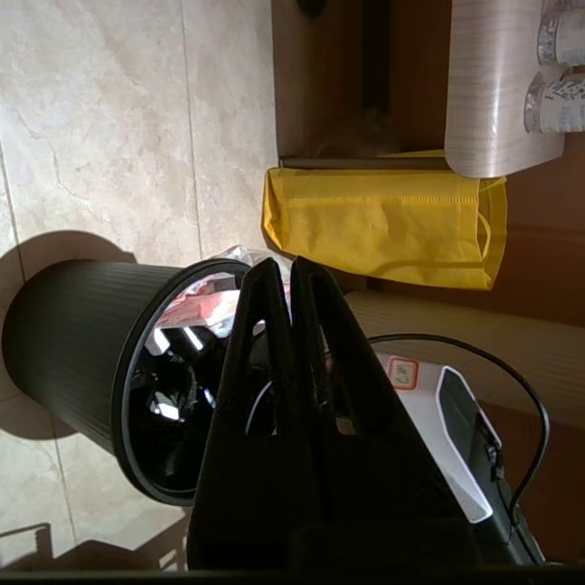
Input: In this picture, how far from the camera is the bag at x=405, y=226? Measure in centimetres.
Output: 80.6 cm.
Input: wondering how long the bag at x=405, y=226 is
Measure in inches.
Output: 17.2 in.
